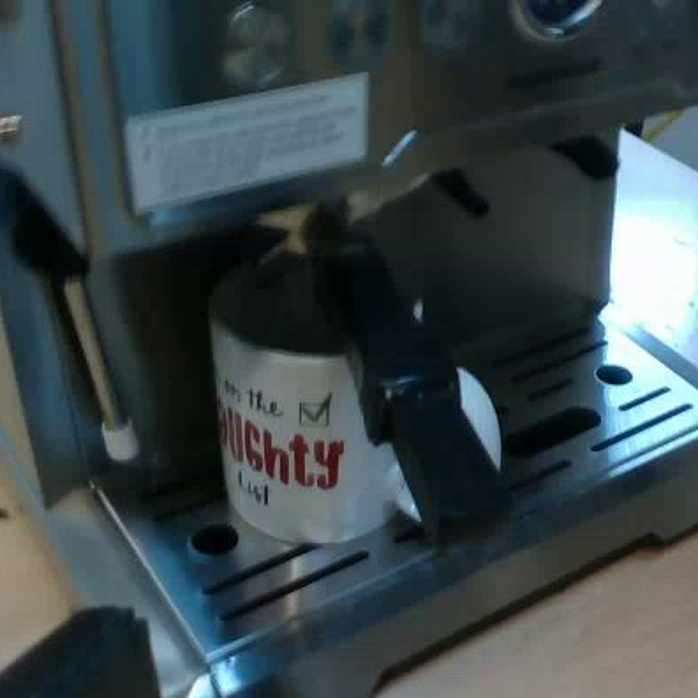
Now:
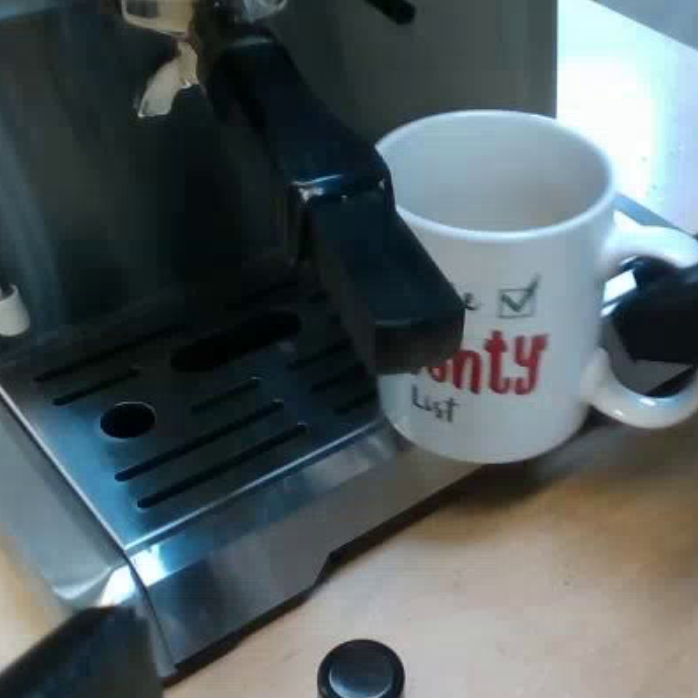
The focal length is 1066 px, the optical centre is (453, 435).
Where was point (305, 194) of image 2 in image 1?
[388, 393]
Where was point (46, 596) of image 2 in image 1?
hidden
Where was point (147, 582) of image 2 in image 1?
[223, 690]
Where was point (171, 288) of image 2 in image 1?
hidden
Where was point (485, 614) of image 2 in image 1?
out of view
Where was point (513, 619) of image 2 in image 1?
out of view
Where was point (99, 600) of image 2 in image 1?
out of view
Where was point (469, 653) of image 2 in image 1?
out of view
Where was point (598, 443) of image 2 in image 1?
[633, 578]
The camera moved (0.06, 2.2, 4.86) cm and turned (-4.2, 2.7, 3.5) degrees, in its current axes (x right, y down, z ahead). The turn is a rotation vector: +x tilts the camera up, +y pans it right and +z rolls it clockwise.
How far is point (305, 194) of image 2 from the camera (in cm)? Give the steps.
Match in image 1: (388, 393)
Lens distortion: small
Corrected for the turn = (388, 393) rotated by (4.2, -2.7, -3.5) degrees = (332, 320)
Disparity in y = 320 - 194 = 126 px
Pixels from centre = 320 - 435 = -115 px
Depth = (focal length * move down - pixels from centre * move ahead) / disparity = (1066 * 2.2 - (-115) * 4.86) / 126 = (2345.2 - (-558.9)) / 126 = 2904.1 / 126 = 23.0 cm
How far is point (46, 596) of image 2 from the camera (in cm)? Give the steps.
Match in image 1: hidden, so can't triangulate
Estimated depth: about 34.6 cm
